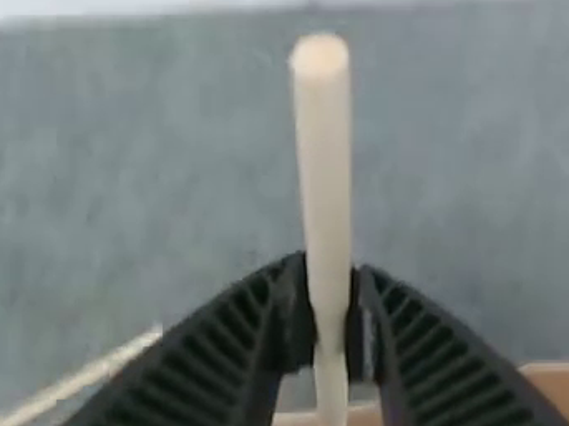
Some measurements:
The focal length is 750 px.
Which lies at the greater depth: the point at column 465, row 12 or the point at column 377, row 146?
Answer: the point at column 465, row 12
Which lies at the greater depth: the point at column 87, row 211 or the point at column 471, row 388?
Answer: the point at column 87, row 211
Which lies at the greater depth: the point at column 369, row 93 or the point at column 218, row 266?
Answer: the point at column 369, row 93
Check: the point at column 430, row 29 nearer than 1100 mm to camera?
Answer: yes
